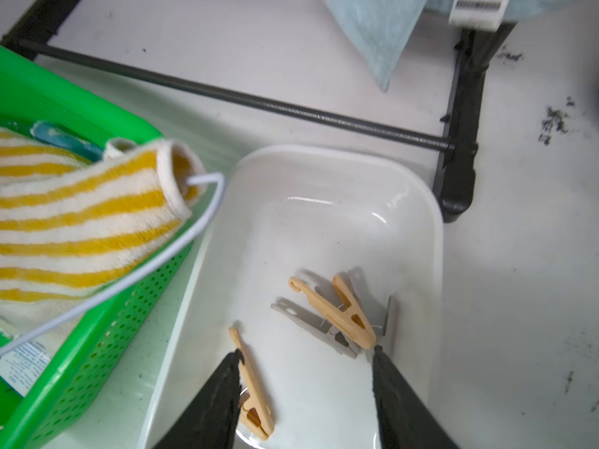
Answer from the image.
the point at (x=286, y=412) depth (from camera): 200 mm
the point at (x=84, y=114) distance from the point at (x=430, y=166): 307 mm
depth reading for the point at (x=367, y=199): 228 mm
